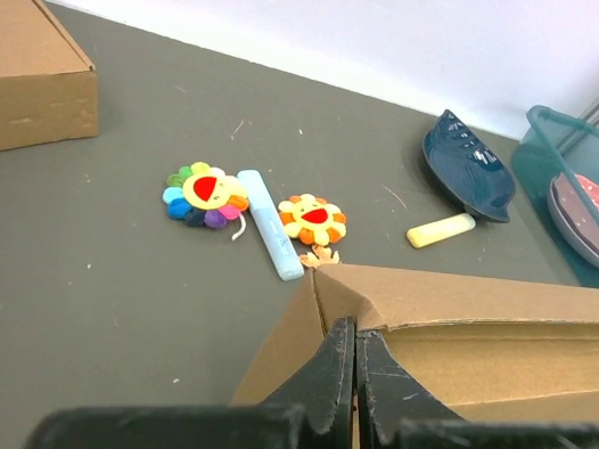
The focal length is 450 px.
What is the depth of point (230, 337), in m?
0.341
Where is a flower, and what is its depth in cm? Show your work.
Position in the image: (316, 221)
Endpoints: (281, 219), (345, 219)
Size in pixels = 345 − 281 = 64 px
Real size ≈ 6.4 cm
Distance from the camera = focal length × real size ÷ size in pixels = 450 × 6.4 ÷ 64 = 45.0 cm
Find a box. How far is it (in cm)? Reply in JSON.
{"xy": [40, 80], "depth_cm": 31.9}
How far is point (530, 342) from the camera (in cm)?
21.1
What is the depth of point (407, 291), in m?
0.159
